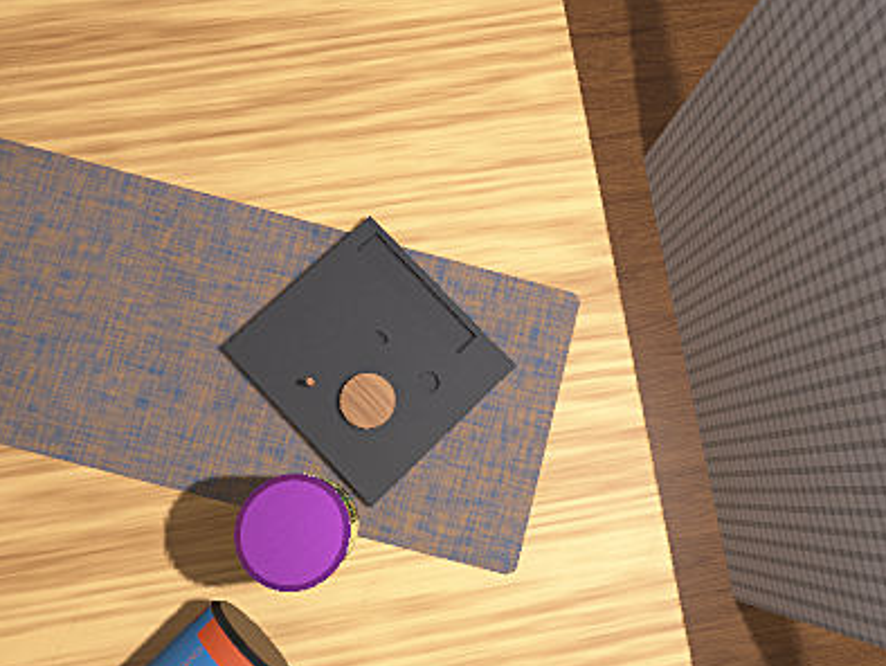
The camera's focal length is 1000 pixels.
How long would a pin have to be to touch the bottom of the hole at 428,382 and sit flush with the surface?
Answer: 0.005 meters
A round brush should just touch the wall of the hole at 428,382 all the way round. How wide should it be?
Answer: 0.015 meters
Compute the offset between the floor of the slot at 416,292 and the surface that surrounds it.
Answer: 0.006 meters
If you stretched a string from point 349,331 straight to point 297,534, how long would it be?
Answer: 0.175 meters
